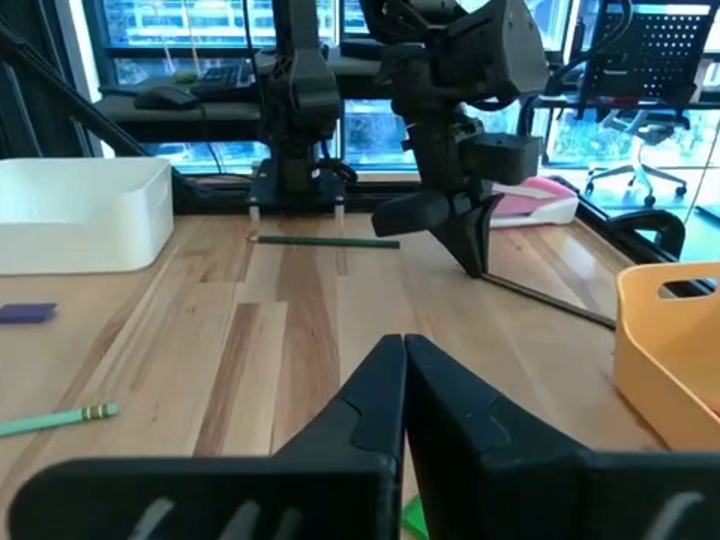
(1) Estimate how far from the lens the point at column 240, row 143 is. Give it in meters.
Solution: It's roughly 0.965 m from the lens.
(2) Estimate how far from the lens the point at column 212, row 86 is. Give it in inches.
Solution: It's 39.8 in away.
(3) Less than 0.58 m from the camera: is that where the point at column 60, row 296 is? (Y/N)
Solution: Y
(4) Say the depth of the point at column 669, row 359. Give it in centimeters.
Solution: Estimated at 35.3 cm.
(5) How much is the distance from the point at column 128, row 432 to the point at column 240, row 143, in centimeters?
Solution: I'd say 76.1 cm.
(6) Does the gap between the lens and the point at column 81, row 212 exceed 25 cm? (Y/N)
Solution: Y
